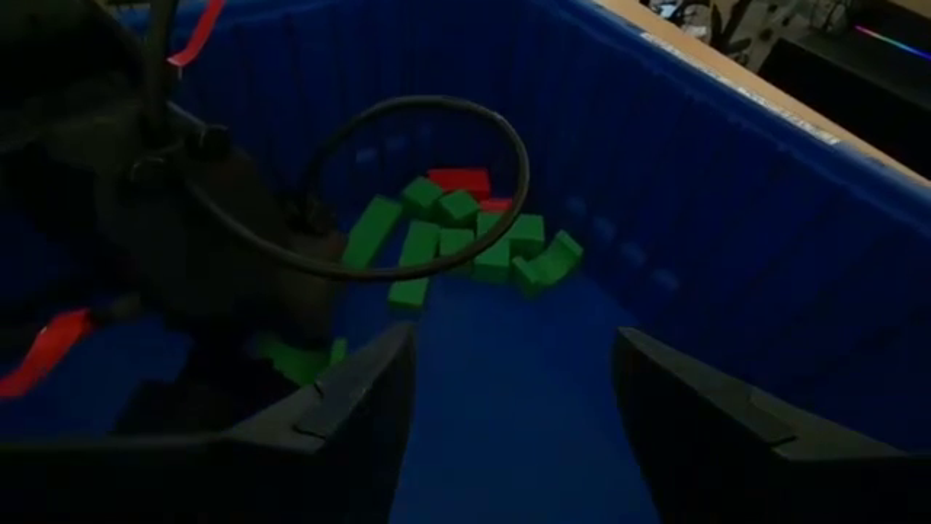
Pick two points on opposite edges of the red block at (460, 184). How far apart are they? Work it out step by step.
Actual span ≈ 5.3 cm
Edge pixels: (437, 184), (489, 184)
Span in pixels = 489 - 437 = 52 px
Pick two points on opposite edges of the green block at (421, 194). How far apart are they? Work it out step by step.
Actual span ≈ 3.6 cm
Edge pixels: (411, 214), (429, 180)
Span in pixels = sqrt((429 - 411)^2 + (214 - 180)^2) = 38 px
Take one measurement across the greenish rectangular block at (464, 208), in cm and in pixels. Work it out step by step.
Actual span ≈ 3.6 cm
Edge pixels: (440, 208), (479, 208)
Span in pixels = 479 - 440 = 39 px
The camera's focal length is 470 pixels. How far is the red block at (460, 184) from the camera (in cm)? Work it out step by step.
Depth = focal length * actual span / span in pixels = 470 * 5.3 / 52 = 47.9 cm
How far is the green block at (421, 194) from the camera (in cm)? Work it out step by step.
Depth = focal length * actual span / span in pixels = 470 * 3.6 / 38 = 44.5 cm
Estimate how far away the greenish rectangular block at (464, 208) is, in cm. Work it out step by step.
Depth = focal length * actual span / span in pixels = 470 * 3.6 / 39 = 43.4 cm
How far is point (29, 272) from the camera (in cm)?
29.5
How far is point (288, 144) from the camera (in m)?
0.355
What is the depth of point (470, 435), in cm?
33.8
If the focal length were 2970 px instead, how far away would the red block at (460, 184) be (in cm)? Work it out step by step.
Depth = focal length * actual span / span in pixels = 2970 * 5.3 / 52 = 302.7 cm
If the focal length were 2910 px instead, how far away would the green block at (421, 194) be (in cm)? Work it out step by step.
Depth = focal length * actual span / span in pixels = 2910 * 3.6 / 38 = 275.7 cm
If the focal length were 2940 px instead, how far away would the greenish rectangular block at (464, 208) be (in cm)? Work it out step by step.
Depth = focal length * actual span / span in pixels = 2940 * 3.6 / 39 = 271.4 cm
